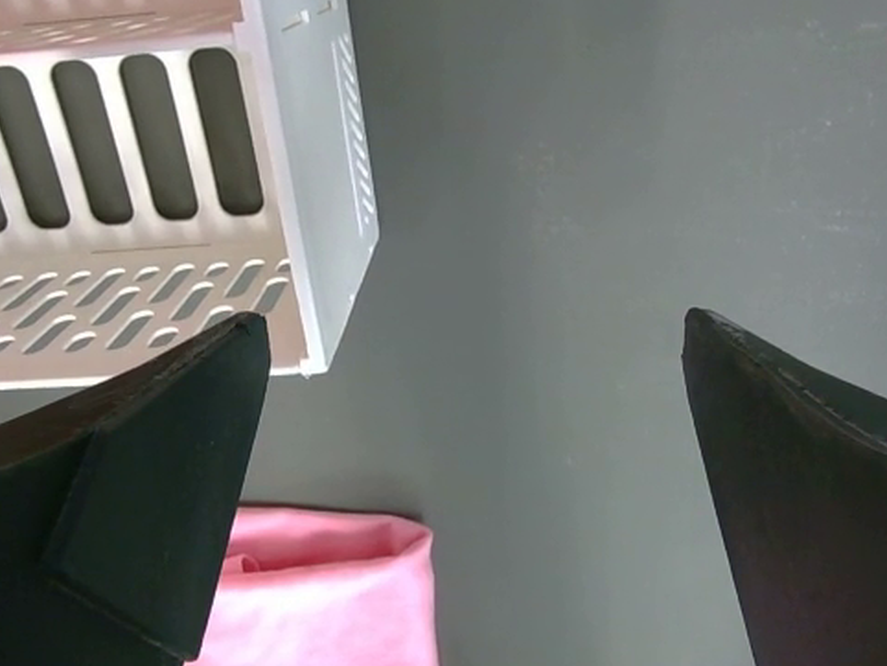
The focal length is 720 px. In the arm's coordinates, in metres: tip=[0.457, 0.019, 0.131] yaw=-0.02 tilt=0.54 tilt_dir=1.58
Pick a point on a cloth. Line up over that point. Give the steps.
Cloth: pixel (324, 595)
Going straight down, the gripper lands at: (480, 189)
Gap right in the picture ≈ -0.066 m
Gap up in the picture ≈ -0.169 m
Picture right, in the arm's axes = (cos(yaw), sin(yaw)) = (cos(-0.02), sin(-0.02)) = (1.000, -0.020)
Picture up, in the arm's axes = (-sin(yaw), cos(yaw)) = (0.020, 1.000)
Move = gap right * picture right + gap up * picture up = -0.066 * (1.000, -0.020) + (-0.169) * (0.020, 1.000) = (-0.069, -0.168) m
Goal = tip + move = (0.457, 0.019) + (-0.069, -0.168) = (0.388, -0.149) m
Distance to move = sqrt((-0.069)^2 + (-0.168)^2) = 0.182 m
Lined up before moving (within 0.02 m)? 0.182 >= 0.02, so no
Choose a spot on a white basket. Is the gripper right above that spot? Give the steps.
White basket: pixel (56, 276)
Going straight down, the gripper lands at: (480, 189)
Gap right in the picture ≈ -0.147 m
Gap up in the picture ≈ -0.025 m
Picture right, in the arm's axes = (cos(yaw), sin(yaw)) = (cos(-0.02), sin(-0.02)) = (1.000, -0.020)
Picture up, in the arm's axes = (-sin(yaw), cos(yaw)) = (0.020, 1.000)
Move = gap right * picture right + gap up * picture up = -0.147 * (1.000, -0.020) + (-0.025) * (0.020, 1.000) = (-0.147, -0.022) m
Goal = tip + move = (0.457, 0.019) + (-0.147, -0.022) = (0.310, -0.003) m
Distance to move = sqrt((-0.147)^2 + (-0.022)^2) = 0.149 m
Lined up (within 0.02 m)? 0.149 >= 0.02, so no
